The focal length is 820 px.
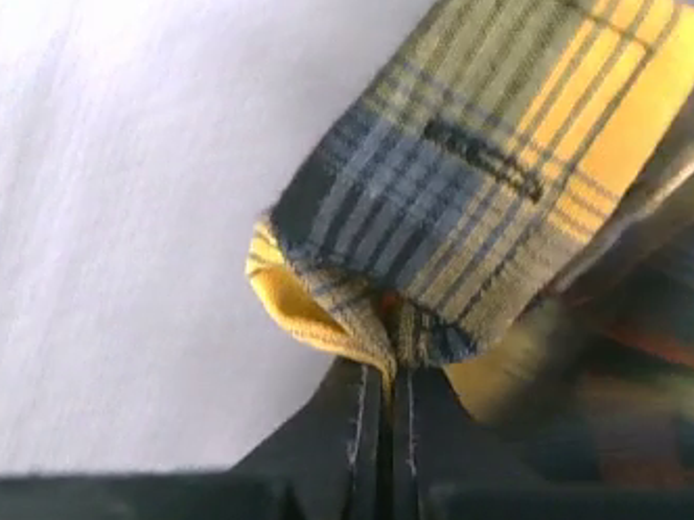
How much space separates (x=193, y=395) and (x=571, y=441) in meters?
0.11

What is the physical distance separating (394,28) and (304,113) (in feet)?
0.10

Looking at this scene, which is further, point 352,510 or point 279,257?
point 279,257

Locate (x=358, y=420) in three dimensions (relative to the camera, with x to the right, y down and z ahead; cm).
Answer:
(0.2, 2.0, 10.3)

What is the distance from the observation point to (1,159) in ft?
0.68

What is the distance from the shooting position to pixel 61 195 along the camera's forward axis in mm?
211

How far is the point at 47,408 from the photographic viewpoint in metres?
0.24

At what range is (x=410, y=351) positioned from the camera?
0.12 metres

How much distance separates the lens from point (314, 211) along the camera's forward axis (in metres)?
0.12

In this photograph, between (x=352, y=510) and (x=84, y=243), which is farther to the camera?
(x=84, y=243)

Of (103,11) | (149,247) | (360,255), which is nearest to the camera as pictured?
(360,255)

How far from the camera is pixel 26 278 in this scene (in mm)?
223

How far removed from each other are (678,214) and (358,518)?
0.470 feet

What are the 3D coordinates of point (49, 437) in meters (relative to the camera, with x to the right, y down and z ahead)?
(-0.087, 0.052, 0.247)

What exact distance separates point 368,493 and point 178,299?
0.15 metres

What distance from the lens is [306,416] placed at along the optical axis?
10.6 centimetres

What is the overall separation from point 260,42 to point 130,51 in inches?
1.18

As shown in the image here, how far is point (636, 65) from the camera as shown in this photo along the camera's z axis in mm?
112

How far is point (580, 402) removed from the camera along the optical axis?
0.678ft

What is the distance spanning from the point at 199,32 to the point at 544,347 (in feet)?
0.37

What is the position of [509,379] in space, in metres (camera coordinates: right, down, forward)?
(0.042, 0.031, 0.208)

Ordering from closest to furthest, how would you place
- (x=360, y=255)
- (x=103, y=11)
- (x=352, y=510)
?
(x=352, y=510) < (x=360, y=255) < (x=103, y=11)

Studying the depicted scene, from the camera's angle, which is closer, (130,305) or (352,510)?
(352,510)
